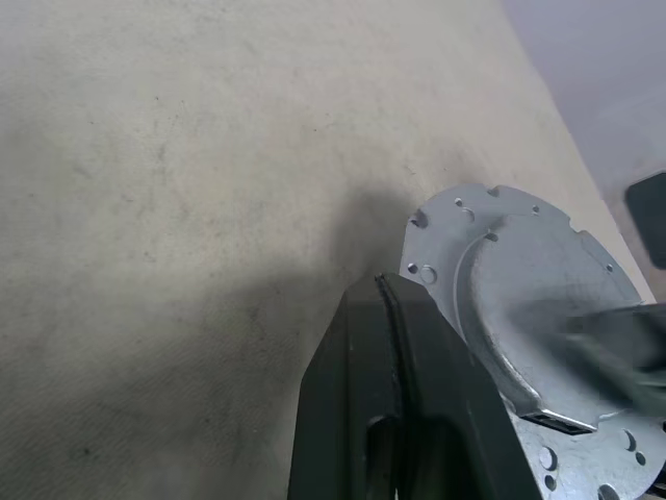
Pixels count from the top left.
depth to point column 364, row 354 = 2.6 inches.
point column 285, row 328 compared to point column 117, row 402, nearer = Point column 117, row 402.
camera-to-point column 196, row 41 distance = 5.0 inches.
